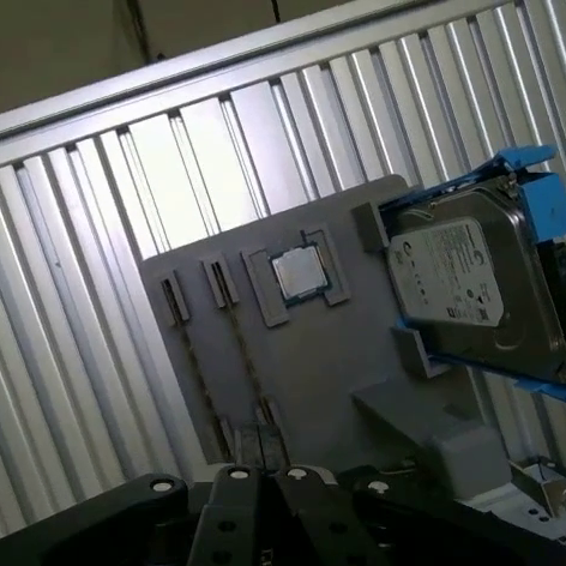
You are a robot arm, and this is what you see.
I'd like to know the width of the square silver processor chip at [299, 269]. I need it in centimeters.
Answer:
3.2
How far is the square silver processor chip at [299, 269] from where the picture was taken, in centimeters?
Answer:
33.4
